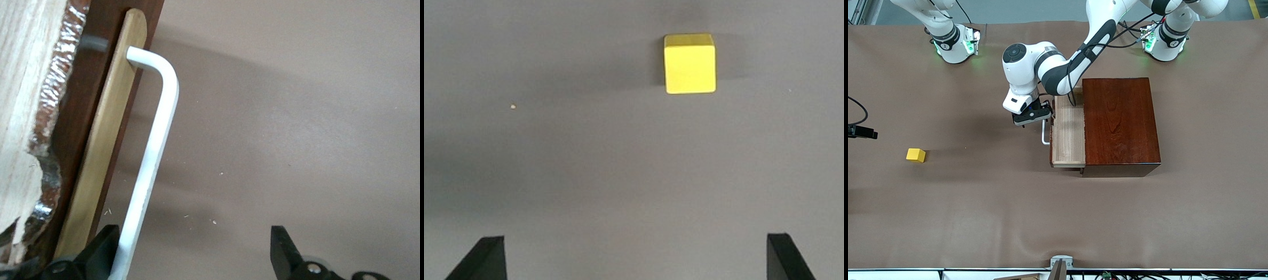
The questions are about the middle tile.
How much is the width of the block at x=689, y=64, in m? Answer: Roughly 0.052 m
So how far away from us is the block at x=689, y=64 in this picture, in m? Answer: Roughly 0.443 m
